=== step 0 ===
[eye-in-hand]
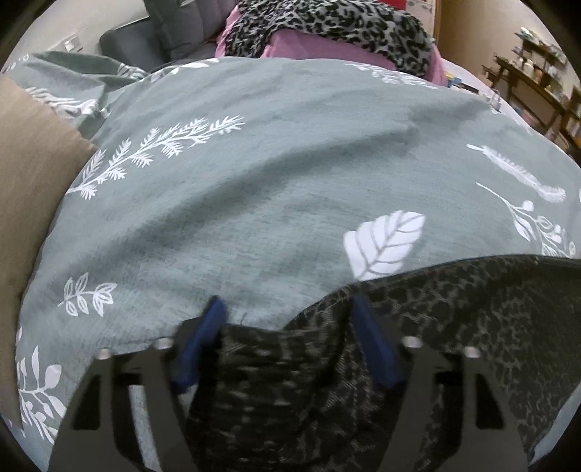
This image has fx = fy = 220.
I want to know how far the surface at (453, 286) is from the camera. 10.4 cm
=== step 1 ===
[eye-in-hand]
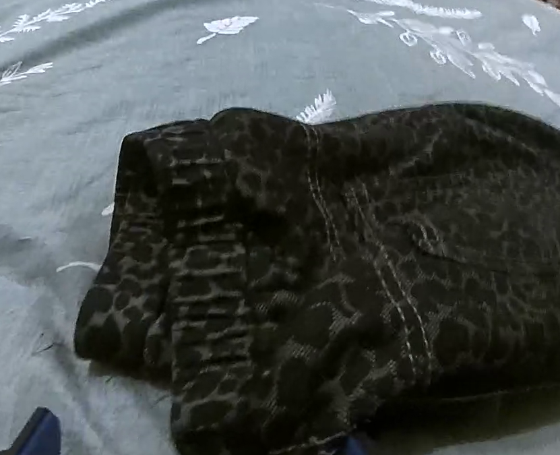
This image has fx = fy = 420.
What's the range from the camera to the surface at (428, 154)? 24.3 cm
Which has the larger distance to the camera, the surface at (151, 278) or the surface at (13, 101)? the surface at (13, 101)
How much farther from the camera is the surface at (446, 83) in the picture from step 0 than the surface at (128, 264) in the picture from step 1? 31.3 cm
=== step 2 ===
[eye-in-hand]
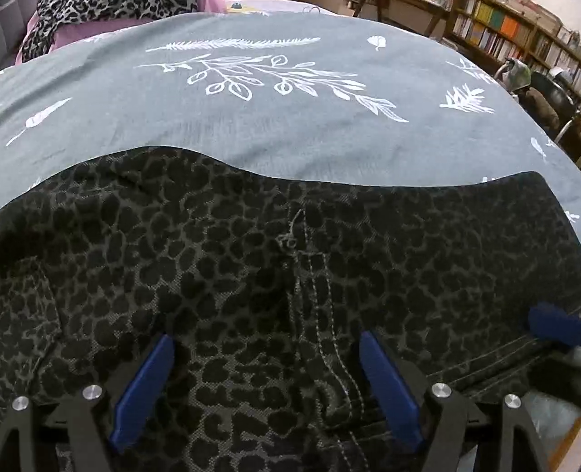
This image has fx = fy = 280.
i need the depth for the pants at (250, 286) 12.5 cm
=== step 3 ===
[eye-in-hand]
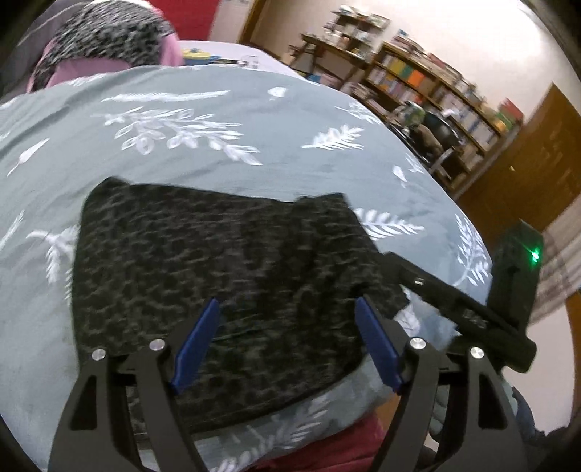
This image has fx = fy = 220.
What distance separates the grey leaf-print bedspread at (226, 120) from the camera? 38.9 cm
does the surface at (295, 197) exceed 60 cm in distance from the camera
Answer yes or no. no
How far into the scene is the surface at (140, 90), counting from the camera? 34.7 cm
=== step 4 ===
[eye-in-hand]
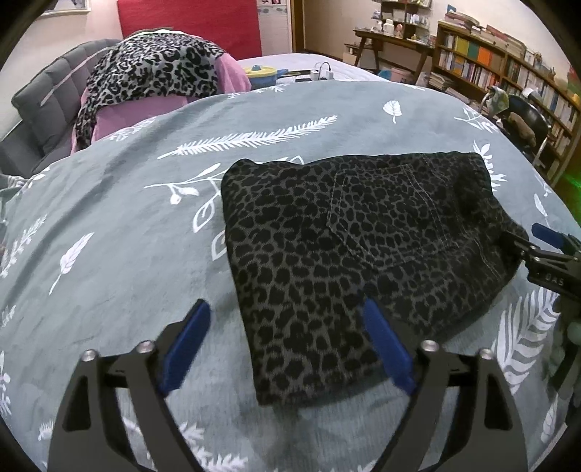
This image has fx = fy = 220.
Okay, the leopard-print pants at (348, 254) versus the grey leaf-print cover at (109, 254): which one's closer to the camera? the leopard-print pants
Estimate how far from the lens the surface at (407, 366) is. 6.0 cm
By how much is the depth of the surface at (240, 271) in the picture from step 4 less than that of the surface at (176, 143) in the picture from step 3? 14.3 cm
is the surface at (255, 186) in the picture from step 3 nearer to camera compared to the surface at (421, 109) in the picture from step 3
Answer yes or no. yes
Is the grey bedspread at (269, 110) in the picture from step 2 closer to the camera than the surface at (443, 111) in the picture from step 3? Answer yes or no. yes
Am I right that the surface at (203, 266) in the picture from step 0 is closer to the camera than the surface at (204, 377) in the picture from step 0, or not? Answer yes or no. no
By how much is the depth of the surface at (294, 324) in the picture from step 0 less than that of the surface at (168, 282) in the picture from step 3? 2.7 cm
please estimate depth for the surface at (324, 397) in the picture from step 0 8.9 cm
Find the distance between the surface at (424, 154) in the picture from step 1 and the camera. 24.2 cm
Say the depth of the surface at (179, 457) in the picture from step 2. 7.3 cm
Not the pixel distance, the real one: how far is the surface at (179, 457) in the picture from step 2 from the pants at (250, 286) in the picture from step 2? 8.1 cm
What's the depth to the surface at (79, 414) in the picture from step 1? 12.1 cm
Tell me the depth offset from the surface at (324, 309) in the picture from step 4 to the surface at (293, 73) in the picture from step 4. 92.8 cm
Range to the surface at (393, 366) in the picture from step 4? 6.9 cm
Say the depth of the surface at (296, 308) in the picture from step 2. 11.5 cm
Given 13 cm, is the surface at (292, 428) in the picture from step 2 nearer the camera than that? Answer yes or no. yes
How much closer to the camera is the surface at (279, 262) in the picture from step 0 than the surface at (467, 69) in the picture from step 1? 29.5 cm
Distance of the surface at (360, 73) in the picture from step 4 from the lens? 123.2 cm
